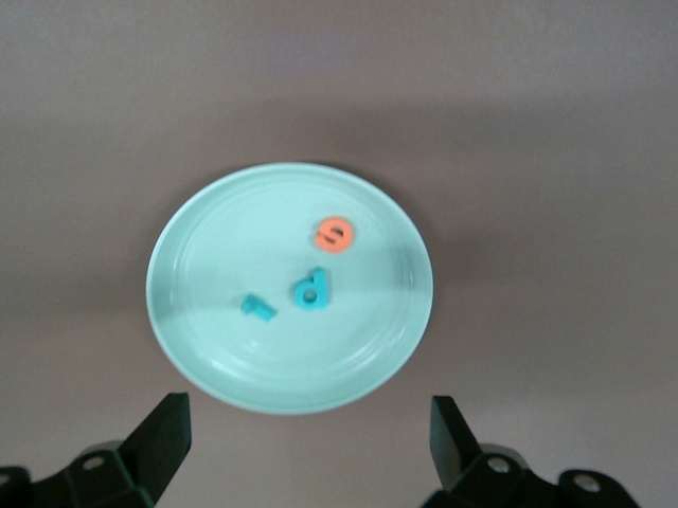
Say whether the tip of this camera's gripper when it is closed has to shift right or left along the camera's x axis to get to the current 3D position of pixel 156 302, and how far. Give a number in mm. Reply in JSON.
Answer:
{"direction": "left", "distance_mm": 115}

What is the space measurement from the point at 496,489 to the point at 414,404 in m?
0.286

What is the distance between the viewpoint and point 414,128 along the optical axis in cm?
27.3

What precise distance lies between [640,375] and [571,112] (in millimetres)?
263

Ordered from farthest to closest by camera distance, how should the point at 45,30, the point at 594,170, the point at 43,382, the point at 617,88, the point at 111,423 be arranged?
the point at 111,423, the point at 43,382, the point at 594,170, the point at 617,88, the point at 45,30

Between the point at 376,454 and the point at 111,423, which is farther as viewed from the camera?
the point at 376,454

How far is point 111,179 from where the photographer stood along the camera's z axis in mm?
268

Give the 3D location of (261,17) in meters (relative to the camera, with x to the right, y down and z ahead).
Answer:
(-0.048, -0.141, 0.240)

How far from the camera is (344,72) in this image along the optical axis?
256 millimetres

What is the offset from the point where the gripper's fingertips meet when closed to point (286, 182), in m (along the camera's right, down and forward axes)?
(-0.025, -0.108, 0.105)

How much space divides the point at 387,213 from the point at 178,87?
153mm

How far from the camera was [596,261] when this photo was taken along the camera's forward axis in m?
0.326

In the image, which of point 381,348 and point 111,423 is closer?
point 381,348

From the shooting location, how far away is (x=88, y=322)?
0.308 m

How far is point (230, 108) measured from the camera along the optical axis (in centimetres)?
25.8

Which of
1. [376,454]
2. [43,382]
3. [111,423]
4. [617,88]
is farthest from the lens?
[376,454]

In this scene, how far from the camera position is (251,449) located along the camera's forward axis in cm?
37.3

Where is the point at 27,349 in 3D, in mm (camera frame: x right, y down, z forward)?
(-242, 73, 312)

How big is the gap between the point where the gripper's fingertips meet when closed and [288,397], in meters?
0.180

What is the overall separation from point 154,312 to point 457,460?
0.228 meters

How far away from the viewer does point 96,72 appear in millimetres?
243

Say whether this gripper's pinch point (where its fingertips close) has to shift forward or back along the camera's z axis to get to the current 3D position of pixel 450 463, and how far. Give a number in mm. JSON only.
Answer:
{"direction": "back", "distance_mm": 42}

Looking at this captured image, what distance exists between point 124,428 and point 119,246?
6.76 inches

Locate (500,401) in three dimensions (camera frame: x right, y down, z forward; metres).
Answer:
(0.147, 0.135, 0.376)

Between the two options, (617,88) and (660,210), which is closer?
(617,88)

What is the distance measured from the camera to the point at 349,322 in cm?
32.3

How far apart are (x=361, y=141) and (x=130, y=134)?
0.485 ft
